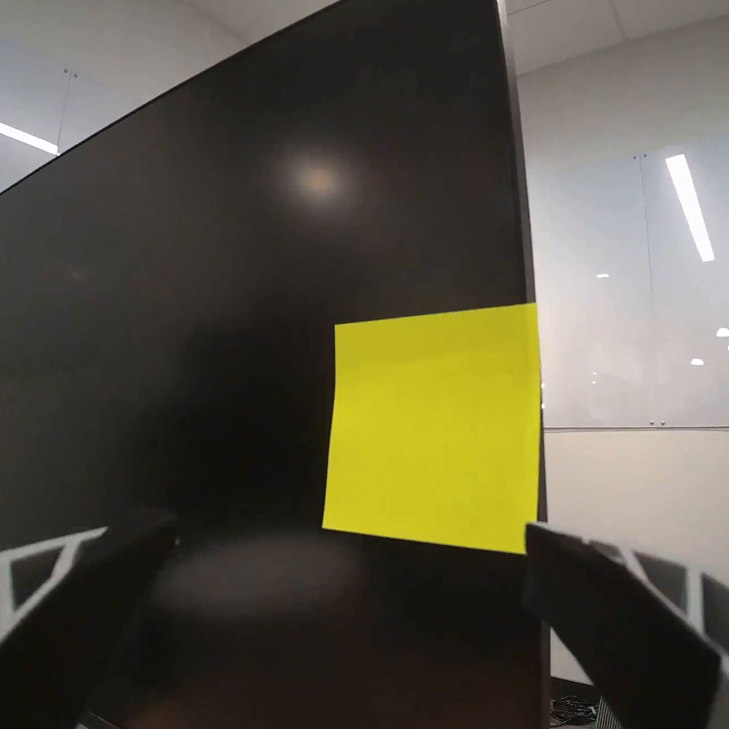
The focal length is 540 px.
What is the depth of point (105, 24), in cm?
194.3
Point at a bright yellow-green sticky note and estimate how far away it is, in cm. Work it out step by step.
Location: (435, 440)
Edge pixels: (428, 541), (442, 314)
Size in the image = √((442 − 428)² + (541 − 314)²) = 227 px
Physical size ≈ 7.5 cm
Depth = focal length × physical size ÷ size in the image = 540 × 7.5 ÷ 227 = 17.8 cm
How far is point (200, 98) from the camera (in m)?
0.249
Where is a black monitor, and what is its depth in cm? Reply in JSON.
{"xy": [113, 340], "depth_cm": 28.2}
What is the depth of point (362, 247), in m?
0.198
